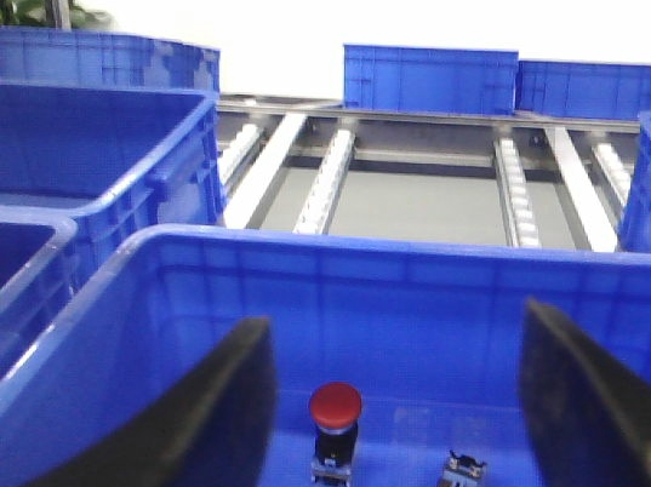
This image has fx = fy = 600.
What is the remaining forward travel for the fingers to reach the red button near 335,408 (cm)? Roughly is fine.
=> Depth-wise, along the approach, the red button near 335,408 lies in front of the fingers by 25 cm.
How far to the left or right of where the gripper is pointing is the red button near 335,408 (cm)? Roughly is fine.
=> Measured left/right from the fingertips, the red button near 335,408 sits 4 cm to the left.
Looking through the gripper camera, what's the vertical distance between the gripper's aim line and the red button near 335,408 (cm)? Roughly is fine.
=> Seen from the wrist camera, the red button near 335,408 sits off the gripper axis vertically, at 23 cm down.
